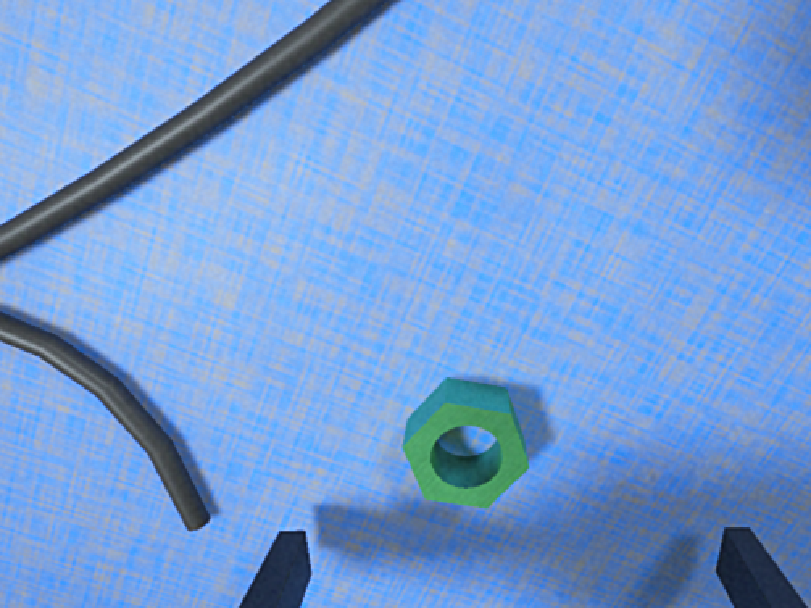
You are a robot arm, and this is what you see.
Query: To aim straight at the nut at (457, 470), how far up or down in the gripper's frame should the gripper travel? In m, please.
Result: Offset is 0.021 m up.
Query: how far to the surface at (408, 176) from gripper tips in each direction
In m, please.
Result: It's 0.024 m to the left, 0.089 m up and 0.014 m forward.
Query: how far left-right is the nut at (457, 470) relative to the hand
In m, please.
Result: From here, 0.014 m to the left.
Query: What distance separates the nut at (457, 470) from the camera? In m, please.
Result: The camera is 0.140 m from the nut at (457, 470).
